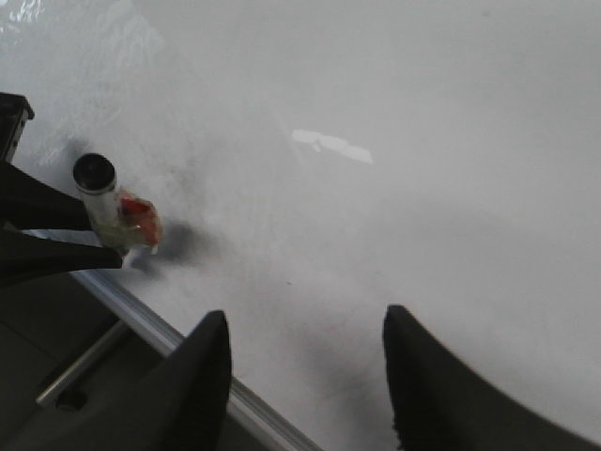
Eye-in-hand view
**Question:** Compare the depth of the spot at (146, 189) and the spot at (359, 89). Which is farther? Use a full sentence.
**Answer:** Looking at the spot at (146, 189) and the spot at (359, 89), the one further back is the spot at (146, 189).

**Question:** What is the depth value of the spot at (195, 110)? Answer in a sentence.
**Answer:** The distance between the camera and the spot at (195, 110) comes out to 263 millimetres.

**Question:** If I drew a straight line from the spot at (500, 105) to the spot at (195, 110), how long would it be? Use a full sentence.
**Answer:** As the crow flies, the spot at (500, 105) to the spot at (195, 110) is 165 millimetres.

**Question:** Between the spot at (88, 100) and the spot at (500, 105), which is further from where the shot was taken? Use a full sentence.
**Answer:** Depth comparison of the spot at (500, 105) and the spot at (88, 100): the farther is the spot at (88, 100).

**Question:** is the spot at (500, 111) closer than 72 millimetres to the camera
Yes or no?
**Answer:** no

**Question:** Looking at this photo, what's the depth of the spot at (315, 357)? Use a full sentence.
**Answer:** By my estimate, the spot at (315, 357) is 230 millimetres from the camera.

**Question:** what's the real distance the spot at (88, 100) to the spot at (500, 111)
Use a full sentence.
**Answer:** The distance of the spot at (88, 100) from the spot at (500, 111) is about 279 millimetres.

